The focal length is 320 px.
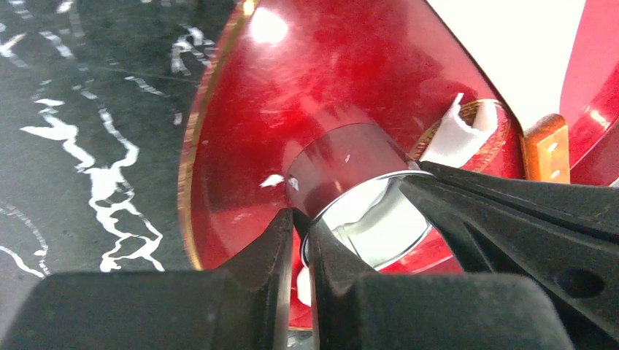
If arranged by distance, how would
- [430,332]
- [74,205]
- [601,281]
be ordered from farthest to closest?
[74,205]
[601,281]
[430,332]

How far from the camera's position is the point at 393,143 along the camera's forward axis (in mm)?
141

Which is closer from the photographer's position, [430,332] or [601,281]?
[430,332]

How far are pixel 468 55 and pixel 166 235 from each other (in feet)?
0.531

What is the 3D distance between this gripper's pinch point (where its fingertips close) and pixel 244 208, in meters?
0.027

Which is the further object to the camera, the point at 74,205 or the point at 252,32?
the point at 74,205

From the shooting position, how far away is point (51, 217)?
0.408 ft

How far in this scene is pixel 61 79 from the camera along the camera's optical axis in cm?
9.4

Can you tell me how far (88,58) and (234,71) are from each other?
0.043 metres

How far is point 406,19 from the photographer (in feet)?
0.382

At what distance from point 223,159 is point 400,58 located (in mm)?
83

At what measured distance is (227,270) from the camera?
7.8 centimetres

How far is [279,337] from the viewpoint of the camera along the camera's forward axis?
0.068 metres

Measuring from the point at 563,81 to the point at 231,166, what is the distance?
184 millimetres

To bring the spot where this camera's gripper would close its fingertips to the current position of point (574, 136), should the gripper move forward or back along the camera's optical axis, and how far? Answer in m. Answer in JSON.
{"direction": "forward", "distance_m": 0.066}

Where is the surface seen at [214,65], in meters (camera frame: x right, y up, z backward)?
(-0.030, 0.038, -0.106)

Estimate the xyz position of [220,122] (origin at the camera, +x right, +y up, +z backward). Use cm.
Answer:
(-3.1, 2.1, -11.8)

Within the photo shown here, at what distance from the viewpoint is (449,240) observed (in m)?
0.138

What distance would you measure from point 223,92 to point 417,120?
0.306 ft

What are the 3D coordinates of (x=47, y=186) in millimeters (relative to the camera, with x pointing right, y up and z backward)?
(-95, -3, -115)

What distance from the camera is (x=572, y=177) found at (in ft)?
0.799

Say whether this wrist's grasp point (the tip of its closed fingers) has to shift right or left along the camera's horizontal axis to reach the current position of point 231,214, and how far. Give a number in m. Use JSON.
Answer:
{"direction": "left", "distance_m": 0.032}

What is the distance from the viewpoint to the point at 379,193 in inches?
6.46

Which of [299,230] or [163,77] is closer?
[163,77]

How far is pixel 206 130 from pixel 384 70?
0.245 ft

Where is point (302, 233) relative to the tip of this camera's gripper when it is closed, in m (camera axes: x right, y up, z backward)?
(0.002, -0.006, 0.016)

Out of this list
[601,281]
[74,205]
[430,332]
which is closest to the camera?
[430,332]
